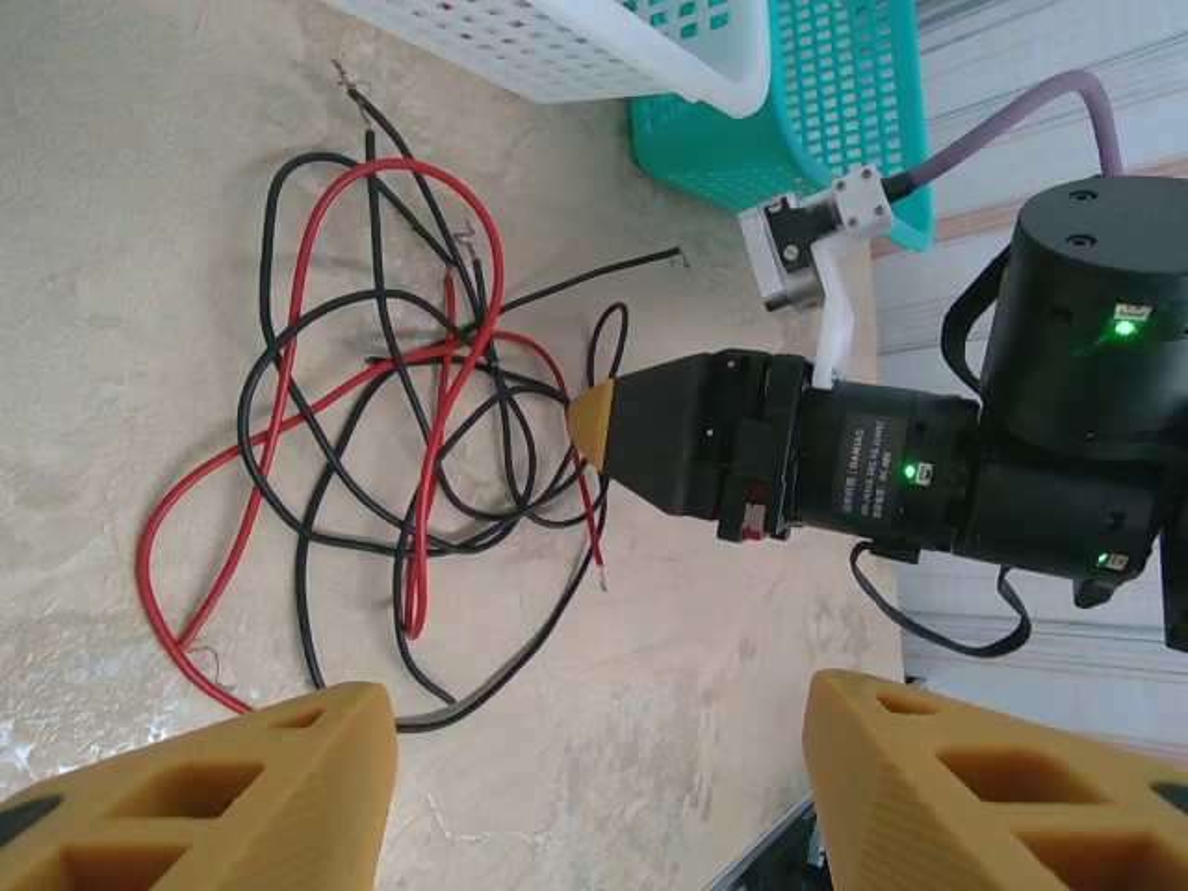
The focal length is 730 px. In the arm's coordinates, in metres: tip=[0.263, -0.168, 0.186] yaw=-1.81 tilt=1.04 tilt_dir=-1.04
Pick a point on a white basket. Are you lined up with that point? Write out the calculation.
White basket: at (554, 51)
Spot straight below the gripper: (113, 631)
Gap right in the image ≈ 0.102 m
Gap up in the image ≈ 0.212 m
Image right, in the arm's axes = (cos(yaw), sin(yaw)) = (cos(-1.81), sin(-1.81)) = (-0.237, -0.972)
Image up, in the arm's axes = (-sin(yaw), cos(yaw)) = (0.972, -0.237)
Move = gap right × image right + gap up × image up = 0.102 × (-0.237, -0.972) + 0.212 × (0.972, -0.237) = (0.182, -0.149) m
Goal = tip + move = (0.263, -0.168) + (0.182, -0.149) = (0.445, -0.317) m
Length of the move = √(0.182² + (-0.149)²) = 0.235 m
Lined up (within 0.02 m)? 0.235 ≥ 0.02, so no
